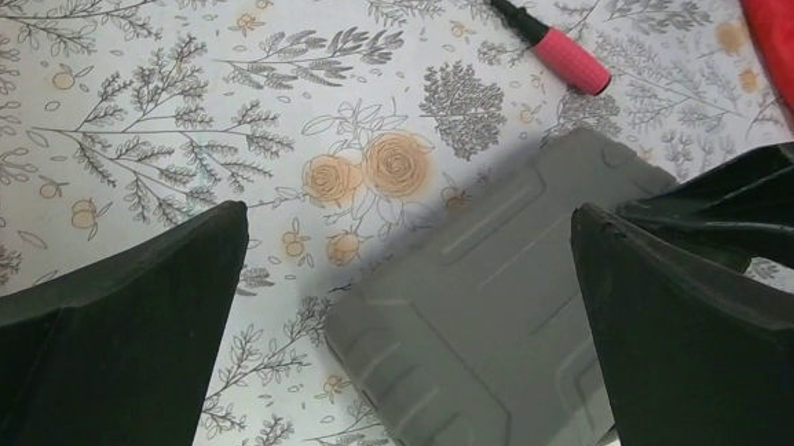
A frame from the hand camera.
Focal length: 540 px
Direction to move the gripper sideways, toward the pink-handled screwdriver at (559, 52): right.
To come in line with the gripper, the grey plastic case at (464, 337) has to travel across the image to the left.
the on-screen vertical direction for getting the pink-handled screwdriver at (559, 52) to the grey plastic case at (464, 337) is down
